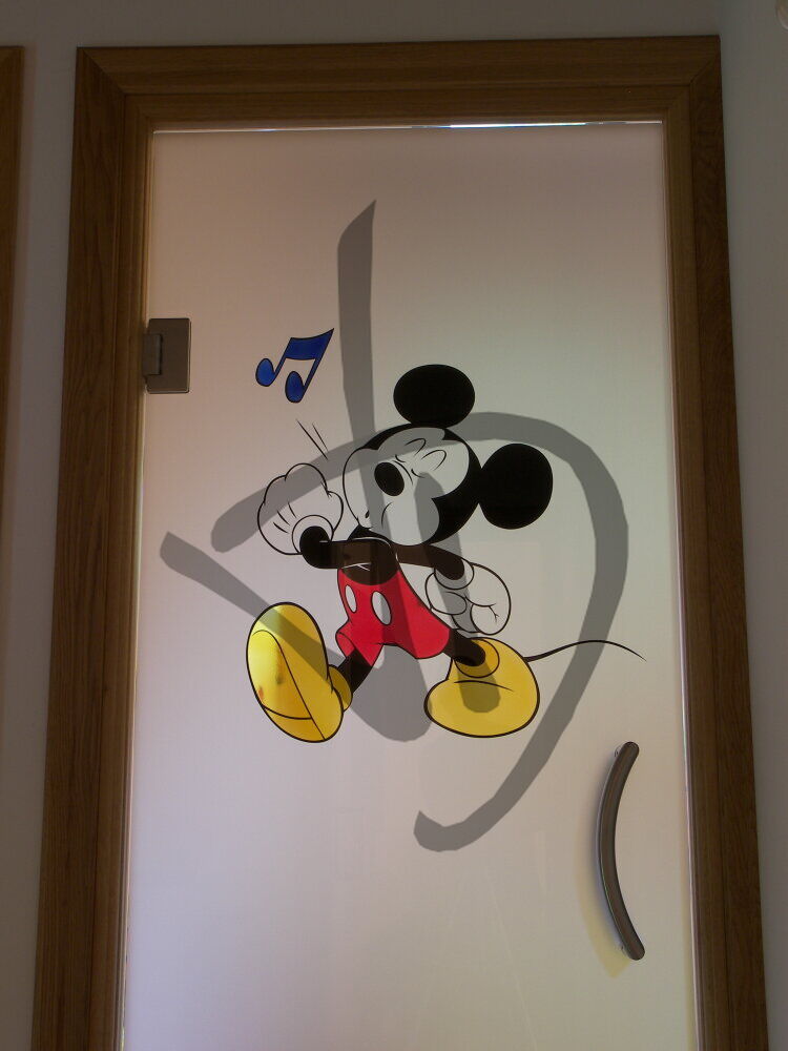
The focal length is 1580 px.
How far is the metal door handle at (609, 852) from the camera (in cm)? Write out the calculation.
Opposite edges: (622, 745), (628, 959)
Real span ≈ 24.7 cm
Span in the image = sqrt((628 - 622)^2 + (959 - 745)^2) = 214 px
Depth = focal length * real span / span in the image = 1580 * 24.7 / 214 = 182.4 cm
